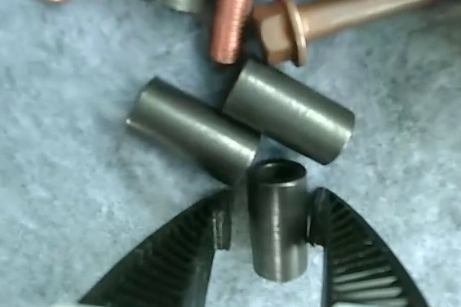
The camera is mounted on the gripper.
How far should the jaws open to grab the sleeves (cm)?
1.7 cm
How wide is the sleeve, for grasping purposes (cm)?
1.7 cm
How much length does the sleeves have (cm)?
3.4 cm
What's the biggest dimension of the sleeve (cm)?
3.7 cm
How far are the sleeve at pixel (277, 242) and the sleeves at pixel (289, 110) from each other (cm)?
3.9 cm
